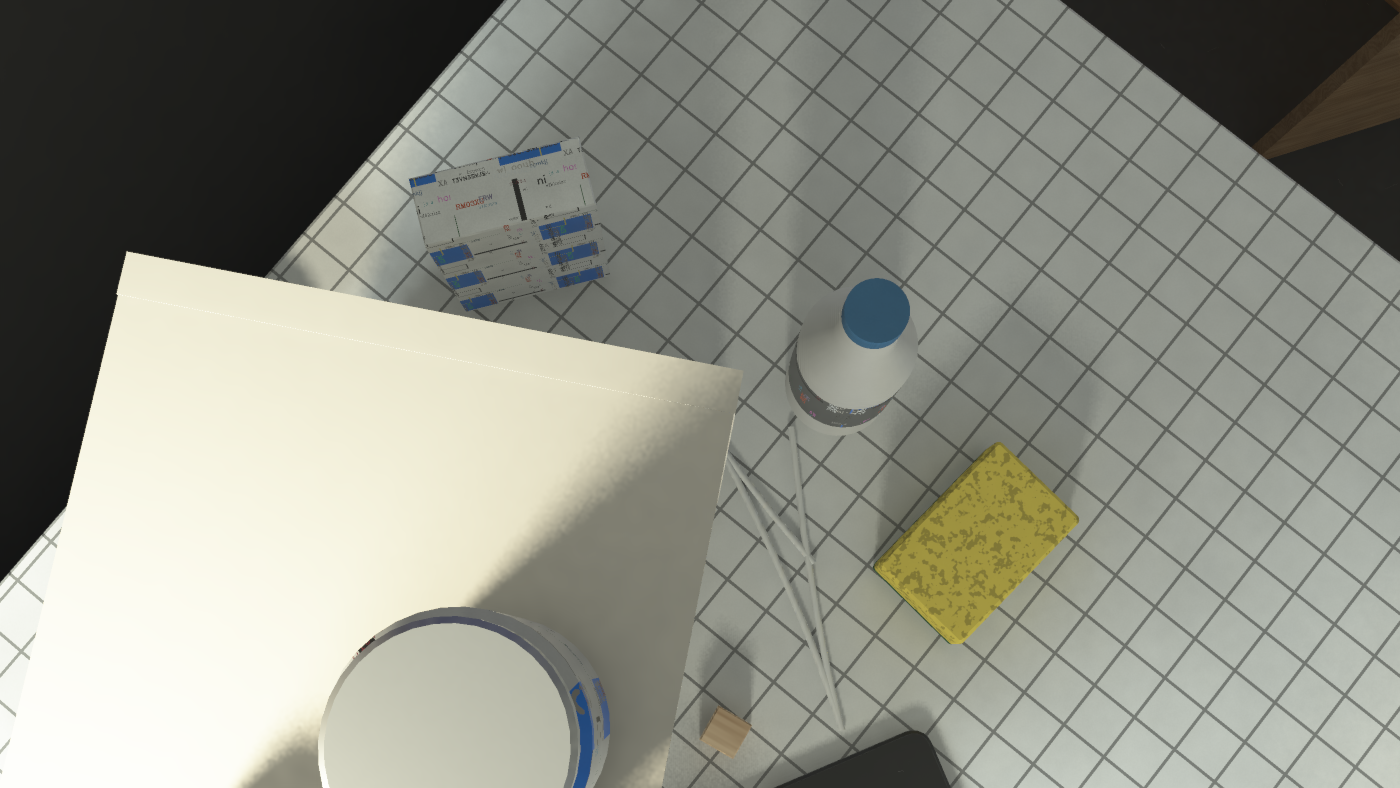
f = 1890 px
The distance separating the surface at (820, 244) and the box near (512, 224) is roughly 240 millimetres.
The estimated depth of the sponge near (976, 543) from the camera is 1037 millimetres.
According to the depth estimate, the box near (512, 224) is 919 millimetres from the camera.
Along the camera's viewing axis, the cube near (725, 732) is 1036 millimetres out.
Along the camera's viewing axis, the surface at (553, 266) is 1030 millimetres out.
